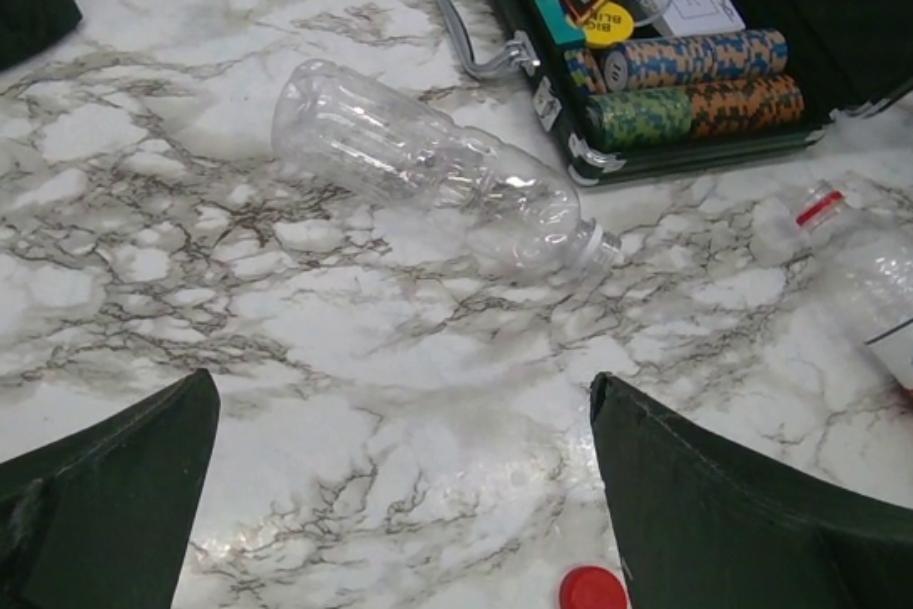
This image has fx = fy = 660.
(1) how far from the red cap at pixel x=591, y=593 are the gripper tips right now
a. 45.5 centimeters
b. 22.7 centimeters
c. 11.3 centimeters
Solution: b
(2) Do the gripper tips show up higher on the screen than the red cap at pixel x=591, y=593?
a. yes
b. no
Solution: a
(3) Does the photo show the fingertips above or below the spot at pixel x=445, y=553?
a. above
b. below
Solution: a
